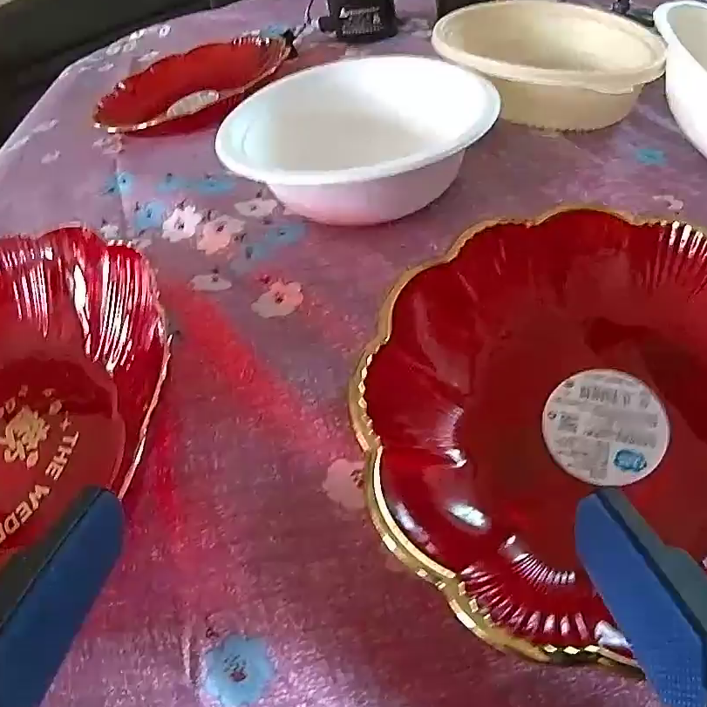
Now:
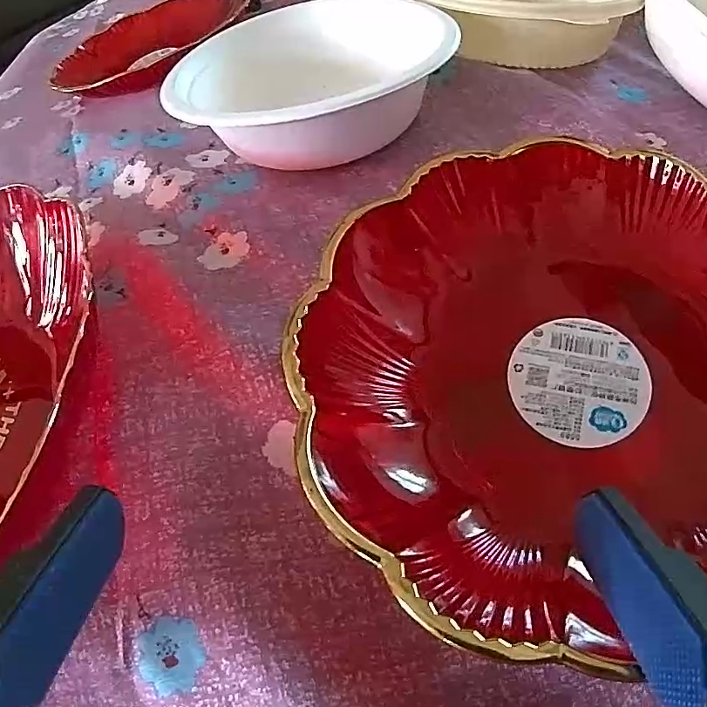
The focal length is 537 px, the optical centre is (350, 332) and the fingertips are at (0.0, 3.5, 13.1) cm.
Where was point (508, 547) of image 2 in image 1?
[547, 568]
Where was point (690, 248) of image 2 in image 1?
[703, 310]
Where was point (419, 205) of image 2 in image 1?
[466, 268]
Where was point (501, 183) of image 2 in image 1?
[537, 249]
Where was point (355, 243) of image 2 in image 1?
[412, 303]
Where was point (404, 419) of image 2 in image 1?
[456, 460]
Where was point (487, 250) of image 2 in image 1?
[525, 311]
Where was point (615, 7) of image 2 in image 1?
[638, 74]
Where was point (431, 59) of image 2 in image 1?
[474, 128]
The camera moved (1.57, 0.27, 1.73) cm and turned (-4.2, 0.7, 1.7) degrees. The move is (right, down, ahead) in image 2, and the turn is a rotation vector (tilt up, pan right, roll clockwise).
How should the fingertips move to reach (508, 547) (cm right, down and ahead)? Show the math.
Same point in image 1: (547, 568)
Lens distortion: too large to triangulate
Depth ≈ 11.1 cm
Right of the camera ≈ 3.6 cm
Down from the camera ≈ 4.9 cm
From the fingertips = (right, down, depth) − fingertips = (3.6, 4.9, 11.1) − (0.0, 3.5, 13.1) = (3.6, 1.4, -2.0) cm
Between the fingers? maybe
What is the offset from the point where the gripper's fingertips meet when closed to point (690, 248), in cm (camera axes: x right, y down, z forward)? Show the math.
Same point in image 1: (703, 310)
Lens distortion: too large to triangulate
Depth ≈ 15.0 cm
Right of the camera ≈ 11.2 cm
Down from the camera ≈ -2.8 cm
From the fingertips = (right, down, depth) − fingertips = (11.2, -2.8, 15.0) − (0.0, 3.5, 13.1) = (11.2, -6.3, 1.9) cm
Between the fingers? no
